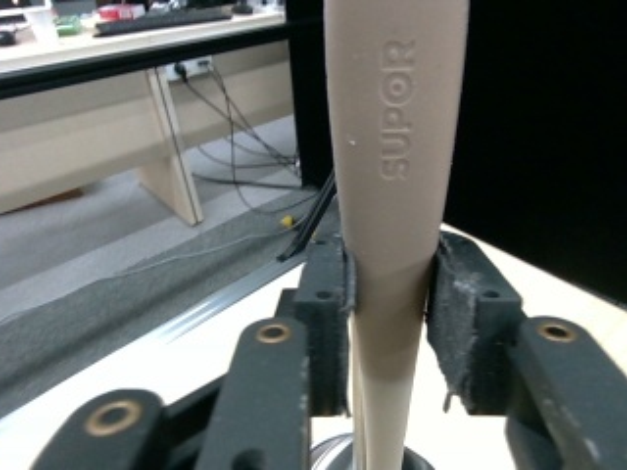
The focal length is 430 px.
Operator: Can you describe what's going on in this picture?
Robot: A black gripper is holding an upright beige handle above a pale tabletop. Behind it is an office-like room with a desk, loose cables and a grey floor. A large black area fills the right side of the background.
Operator: Please compute the straight-line distance between the beige handle at (394, 147) and the spot at (93, 388). I need it in centimeters. Digits only.
Robot: 48.1
Operator: Check: the spot at (118, 132) nearer than 300 cm to camera? Return a boolean.
Robot: true
Operator: So how far away from us is the beige handle at (394, 147) in this picture? I need it in centimeters. Digits only.
Robot: 7.8
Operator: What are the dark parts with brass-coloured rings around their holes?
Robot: They are parts of the gripper, including its jaws.
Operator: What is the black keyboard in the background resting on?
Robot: It is resting on the light-coloured desk.
